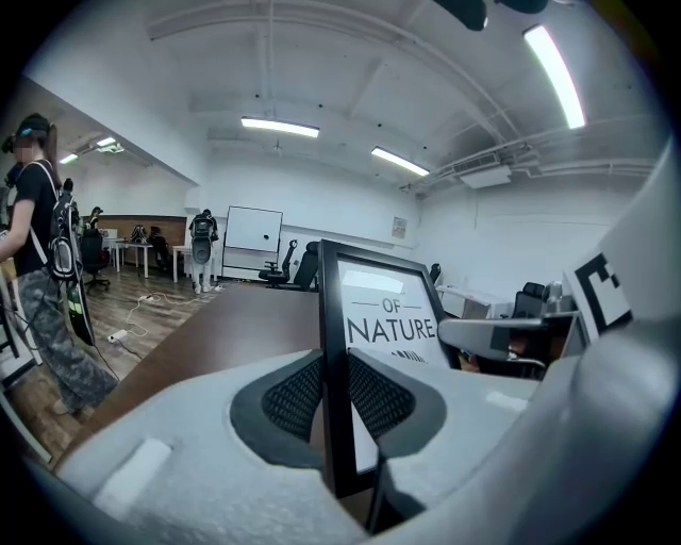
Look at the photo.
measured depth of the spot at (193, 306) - 201.0cm
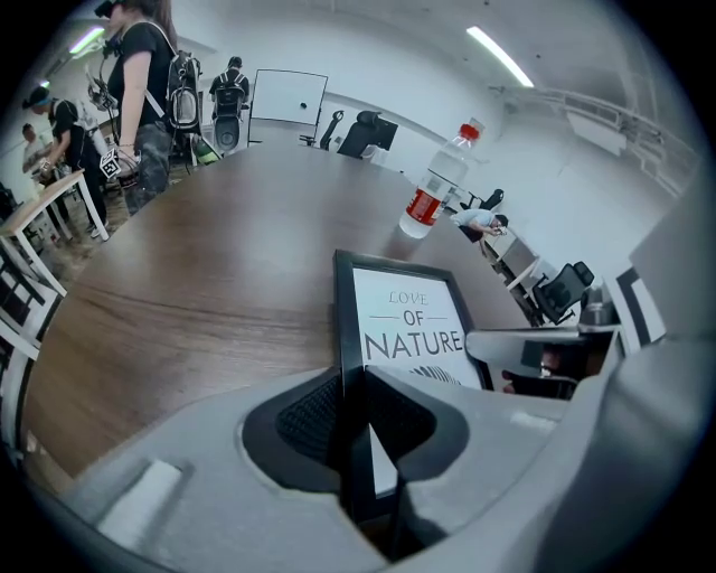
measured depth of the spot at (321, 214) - 27.5cm
